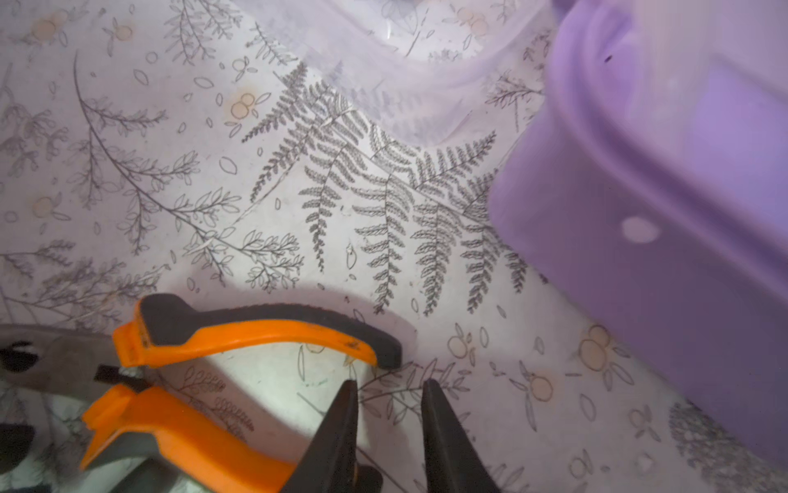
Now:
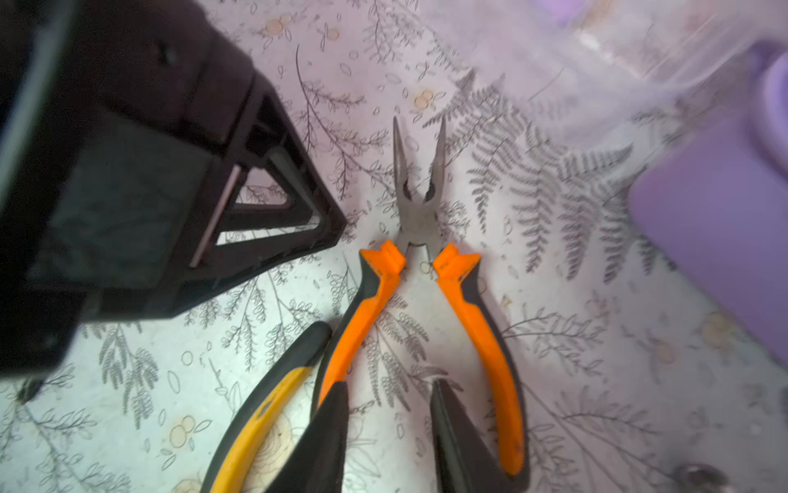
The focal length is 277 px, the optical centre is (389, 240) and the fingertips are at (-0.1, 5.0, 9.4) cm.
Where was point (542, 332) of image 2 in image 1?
[396, 390]
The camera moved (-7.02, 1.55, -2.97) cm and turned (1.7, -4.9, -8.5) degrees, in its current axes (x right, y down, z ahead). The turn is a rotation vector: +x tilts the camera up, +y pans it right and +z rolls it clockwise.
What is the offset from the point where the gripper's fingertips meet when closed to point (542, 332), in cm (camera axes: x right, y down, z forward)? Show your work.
Same point in image 1: (396, 390)
Lens distortion: small
With the camera's turn undone = (396, 390) rotated by (-1.7, 4.9, 8.5) degrees = (397, 402)
Shift in x = 397 - 542 = -145 px
Pixels from centre = 397 - 389 = 8 px
Depth = (focal length * move right - pixels from centre * move ahead) / shift = (277 * (-7.02) - 8 * (-2.97)) / (-145) = (-1944.54 - (-23.76)) / (-145) = -1920.78 / (-145) = 13.2 cm
Right of the camera: about 7.3 cm
Down from the camera: about 4.1 cm
From the fingertips = (right, down, depth) - fingertips = (7.3, 4.1, 13.2) - (-0.1, 5.0, 9.4) = (7.4, -0.9, 3.8) cm
Is that point where the fingertips would close? no
